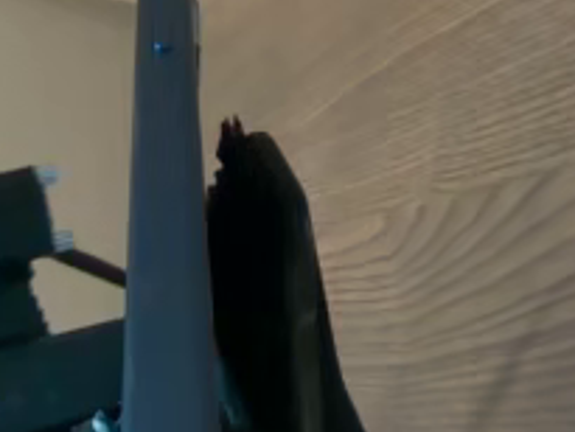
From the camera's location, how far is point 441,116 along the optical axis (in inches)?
18.34

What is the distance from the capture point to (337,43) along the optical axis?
589mm

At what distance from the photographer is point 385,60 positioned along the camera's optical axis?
20.73 inches

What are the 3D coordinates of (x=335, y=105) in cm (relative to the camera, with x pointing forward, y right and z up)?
(58.1, 2.9, 7.1)

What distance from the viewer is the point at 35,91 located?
95.7cm

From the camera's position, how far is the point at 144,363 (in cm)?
8.0

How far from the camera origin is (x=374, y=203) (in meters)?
0.518

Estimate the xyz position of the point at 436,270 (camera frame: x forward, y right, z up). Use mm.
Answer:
(453, 70, -25)

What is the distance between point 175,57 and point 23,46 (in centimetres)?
90.3

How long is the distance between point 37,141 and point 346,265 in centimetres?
52.4

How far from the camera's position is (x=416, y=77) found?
1.621 ft

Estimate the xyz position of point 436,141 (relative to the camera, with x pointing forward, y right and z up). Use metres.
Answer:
(0.469, 0.074, 0.038)

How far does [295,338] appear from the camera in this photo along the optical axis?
125 millimetres

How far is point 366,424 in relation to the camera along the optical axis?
0.492 m
